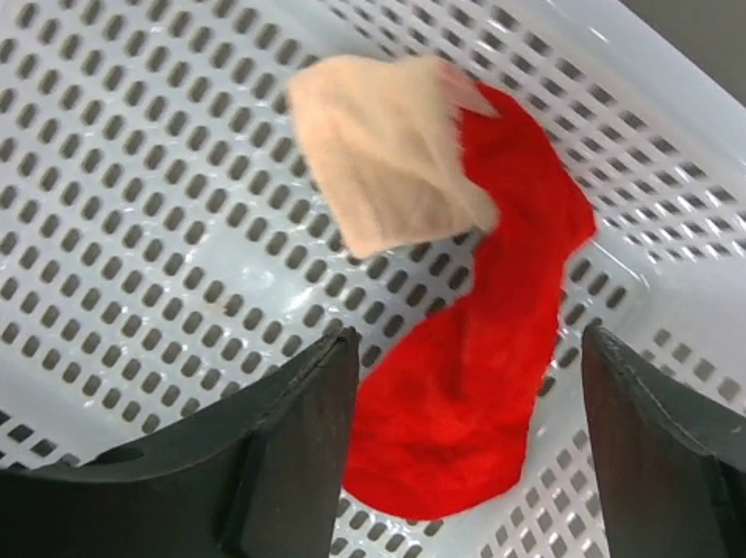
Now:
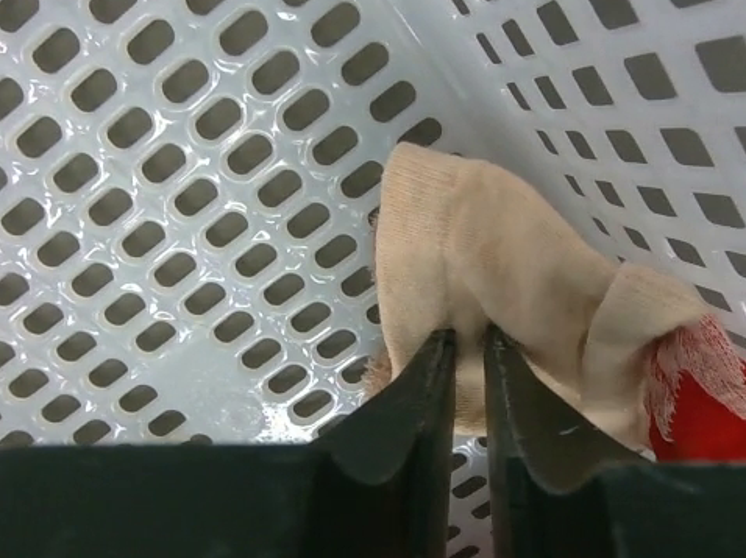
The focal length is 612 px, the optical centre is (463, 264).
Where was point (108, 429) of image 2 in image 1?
[181, 304]
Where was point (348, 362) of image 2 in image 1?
[311, 220]
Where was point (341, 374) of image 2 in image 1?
[308, 231]
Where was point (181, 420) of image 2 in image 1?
[222, 286]
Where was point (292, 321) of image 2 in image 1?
[269, 203]
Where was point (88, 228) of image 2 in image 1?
[146, 173]
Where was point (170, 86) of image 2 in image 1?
[171, 79]
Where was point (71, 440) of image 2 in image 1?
[161, 316]
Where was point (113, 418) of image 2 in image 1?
[183, 295]
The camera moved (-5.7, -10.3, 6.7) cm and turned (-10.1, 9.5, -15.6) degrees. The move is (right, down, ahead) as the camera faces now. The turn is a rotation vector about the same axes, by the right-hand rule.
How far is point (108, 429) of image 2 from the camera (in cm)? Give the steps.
In image 1: (181, 304)
Lens distortion: small
Without the rotation = (181, 304) rotated by (10.1, -9.5, 15.6) degrees = (57, 94)
Disparity in y = 94 - 429 = -335 px
Pixels from centre = 94 - 264 = -170 px
Depth = (focal length * move down - pixels from centre * move ahead) / disparity = (612 * (-10.3) - (-170) * 6.7) / (-335) = (-6303.6 - (-1139)) / (-335) = -5164.6 / (-335) = 15.4 cm
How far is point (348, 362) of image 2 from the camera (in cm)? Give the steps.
In image 1: (311, 220)
Lens distortion: small
Without the rotation = (311, 220) rotated by (10.1, -9.5, 15.6) degrees = (226, 46)
Disparity in y = 46 - 362 = -316 px
Pixels from centre = 46 - 264 = -218 px
Depth = (focal length * move down - pixels from centre * move ahead) / disparity = (612 * (-10.3) - (-218) * 6.7) / (-316) = (-6303.6 - (-1460.6)) / (-316) = -4843 / (-316) = 15.3 cm
